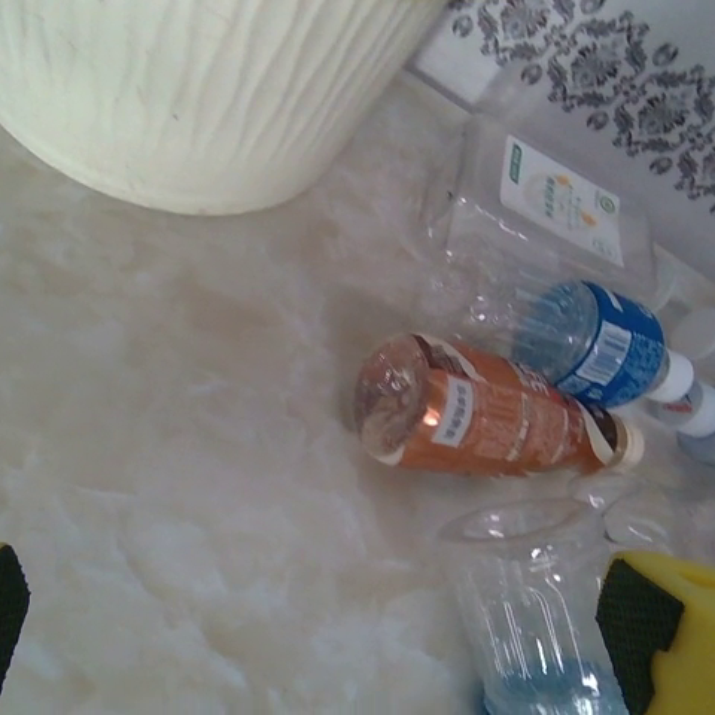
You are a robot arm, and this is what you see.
Is it the brown bottle at 443,405 or the blue label that is closer to the gripper's fingertips?
[a] the brown bottle
[b] the blue label
a
choose left or right: which way must the blue-labelled bottle at 586,335 move to be horizontally centred in the image?
[a] left
[b] right
a
